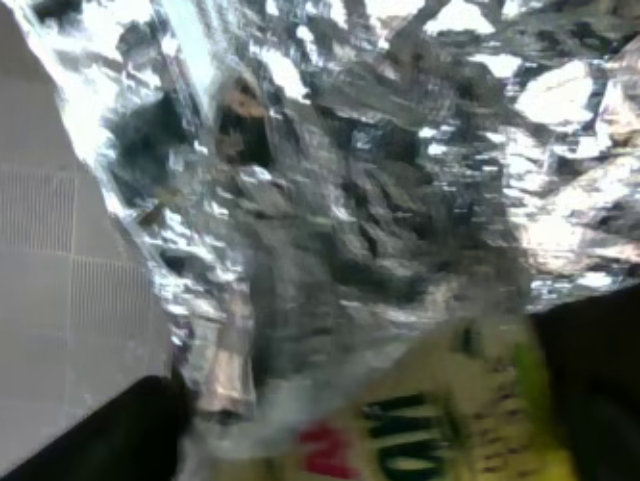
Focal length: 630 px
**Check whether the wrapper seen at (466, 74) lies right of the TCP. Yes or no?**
Yes.

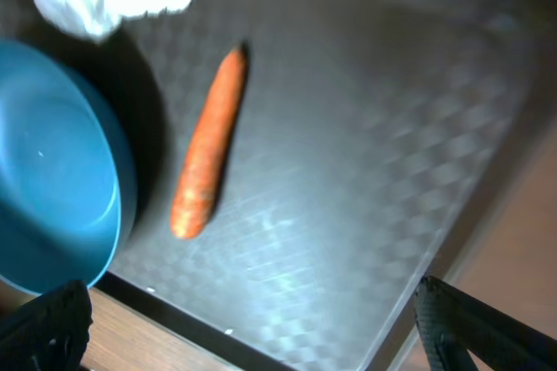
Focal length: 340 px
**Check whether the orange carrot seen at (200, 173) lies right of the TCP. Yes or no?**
No.

